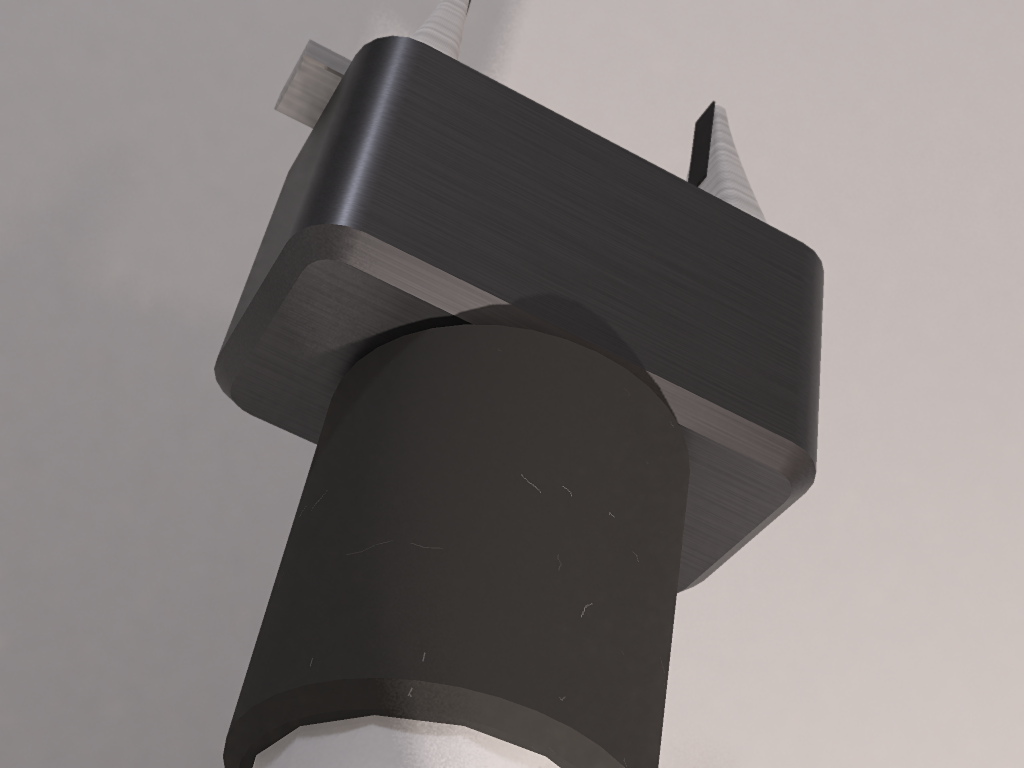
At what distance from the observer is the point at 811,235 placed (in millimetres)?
536

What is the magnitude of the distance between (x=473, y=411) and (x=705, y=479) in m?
0.06

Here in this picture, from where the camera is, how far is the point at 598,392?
10.59 inches

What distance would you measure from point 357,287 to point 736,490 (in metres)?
0.08

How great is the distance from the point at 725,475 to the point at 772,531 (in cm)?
17.0

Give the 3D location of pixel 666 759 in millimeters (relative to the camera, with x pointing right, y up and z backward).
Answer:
(39, -94, -416)

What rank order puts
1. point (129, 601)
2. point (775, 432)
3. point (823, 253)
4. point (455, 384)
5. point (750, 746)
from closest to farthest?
point (455, 384) → point (775, 432) → point (750, 746) → point (129, 601) → point (823, 253)

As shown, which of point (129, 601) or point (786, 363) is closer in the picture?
point (786, 363)

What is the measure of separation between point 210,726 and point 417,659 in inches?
8.32

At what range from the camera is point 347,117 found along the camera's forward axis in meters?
0.29

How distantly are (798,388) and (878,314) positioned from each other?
0.22 meters

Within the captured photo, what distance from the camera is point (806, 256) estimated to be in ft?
1.07

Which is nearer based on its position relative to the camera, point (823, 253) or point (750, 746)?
point (750, 746)

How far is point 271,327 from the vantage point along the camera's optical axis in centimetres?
28.6

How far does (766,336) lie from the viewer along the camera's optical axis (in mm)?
307

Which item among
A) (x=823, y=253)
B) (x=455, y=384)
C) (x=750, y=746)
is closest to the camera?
(x=455, y=384)

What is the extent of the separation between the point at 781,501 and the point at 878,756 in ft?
0.47

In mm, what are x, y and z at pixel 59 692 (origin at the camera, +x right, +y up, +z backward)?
(-118, -80, -431)

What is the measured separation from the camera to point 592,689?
23.6 cm

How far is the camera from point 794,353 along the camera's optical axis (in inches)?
12.11

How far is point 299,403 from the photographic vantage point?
0.30 m

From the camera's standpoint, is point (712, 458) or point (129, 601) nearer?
point (712, 458)

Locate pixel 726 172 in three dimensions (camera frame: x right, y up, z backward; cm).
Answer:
(4.6, 4.6, -35.9)
